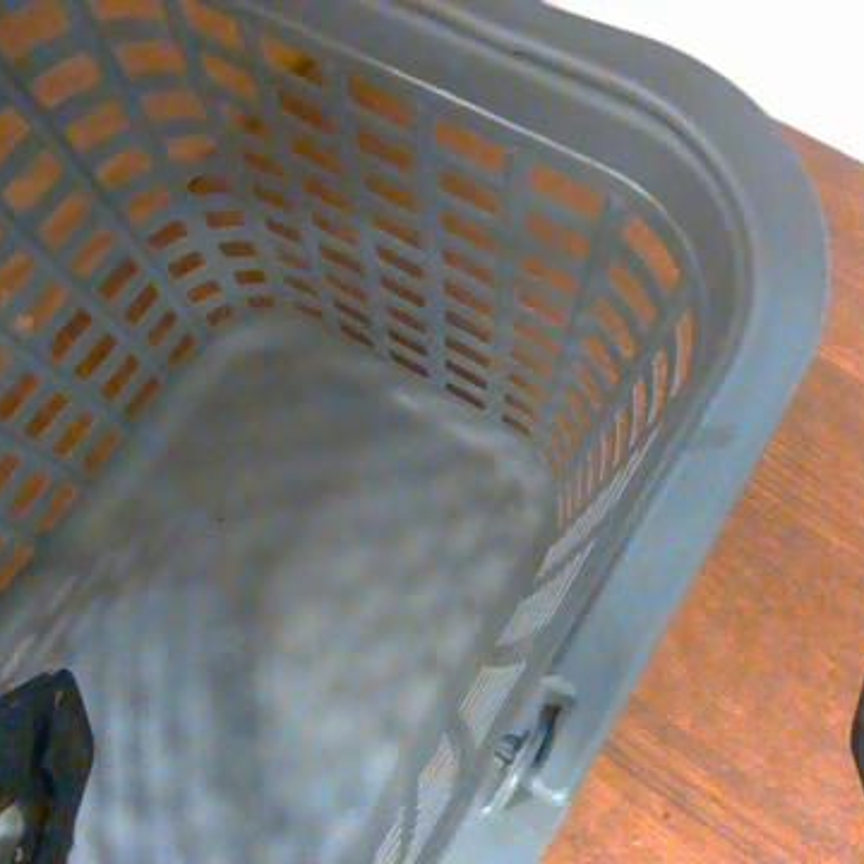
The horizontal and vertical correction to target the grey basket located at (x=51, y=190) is 0.177 meters to the left and 0.022 meters up.
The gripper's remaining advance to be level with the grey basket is 0.261 meters.
